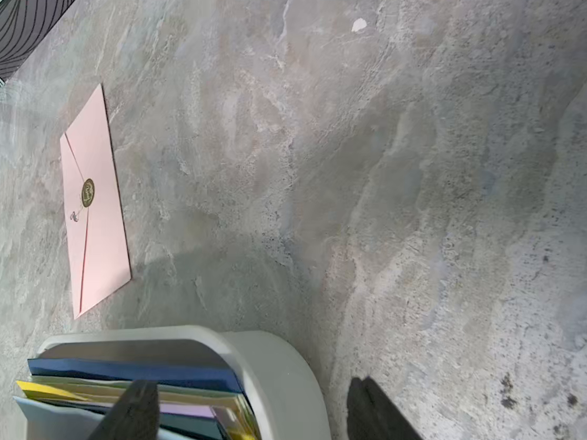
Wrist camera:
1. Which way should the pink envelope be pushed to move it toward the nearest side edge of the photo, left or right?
left
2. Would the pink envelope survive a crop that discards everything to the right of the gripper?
yes
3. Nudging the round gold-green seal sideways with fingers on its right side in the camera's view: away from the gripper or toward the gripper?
away from the gripper
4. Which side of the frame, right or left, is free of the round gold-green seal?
right
